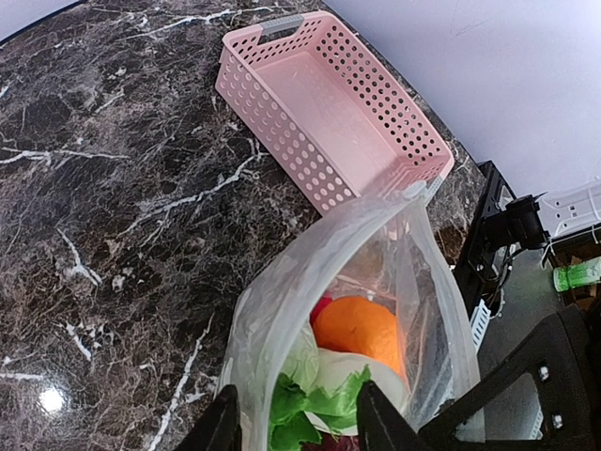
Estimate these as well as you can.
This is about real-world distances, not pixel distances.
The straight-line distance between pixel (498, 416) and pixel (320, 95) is 638 millimetres.
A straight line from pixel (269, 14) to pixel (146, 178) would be 369 millimetres long.
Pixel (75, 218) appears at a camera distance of 269 millimetres.
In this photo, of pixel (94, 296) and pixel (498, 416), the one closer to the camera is pixel (94, 296).
